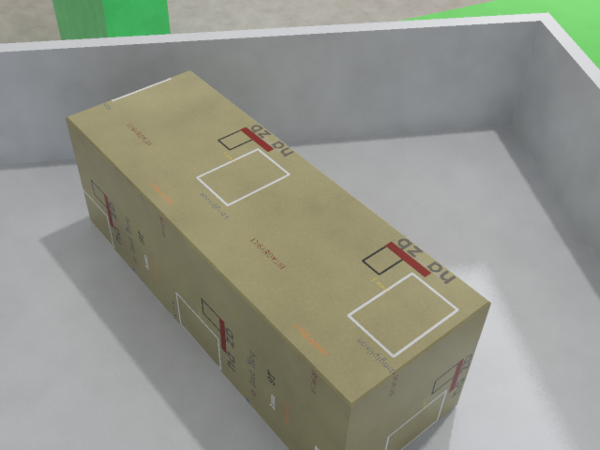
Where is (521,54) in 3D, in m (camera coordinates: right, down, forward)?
(0.131, -0.100, 0.414)

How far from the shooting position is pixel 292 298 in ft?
0.82

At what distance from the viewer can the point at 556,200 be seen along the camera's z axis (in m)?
0.40

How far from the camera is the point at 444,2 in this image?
2.54 meters

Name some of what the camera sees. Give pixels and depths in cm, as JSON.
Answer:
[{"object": "box", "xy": [277, 269], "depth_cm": 25.9}]

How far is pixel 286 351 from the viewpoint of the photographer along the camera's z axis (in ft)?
0.79

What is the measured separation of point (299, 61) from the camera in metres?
0.39

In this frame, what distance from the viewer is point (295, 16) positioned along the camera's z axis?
2428 millimetres

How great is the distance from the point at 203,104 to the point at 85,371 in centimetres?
13.4

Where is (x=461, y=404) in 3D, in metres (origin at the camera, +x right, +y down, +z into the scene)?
(0.069, 0.077, 0.299)

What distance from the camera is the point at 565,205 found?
0.39 meters

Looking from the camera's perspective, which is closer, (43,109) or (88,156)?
(88,156)

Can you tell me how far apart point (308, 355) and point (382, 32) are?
0.22 meters

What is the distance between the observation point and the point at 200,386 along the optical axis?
0.30 meters

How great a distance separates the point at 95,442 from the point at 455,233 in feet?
0.68

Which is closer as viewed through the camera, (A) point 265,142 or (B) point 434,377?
(B) point 434,377

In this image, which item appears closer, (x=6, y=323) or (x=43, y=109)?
(x=6, y=323)

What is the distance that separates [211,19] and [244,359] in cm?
226.8
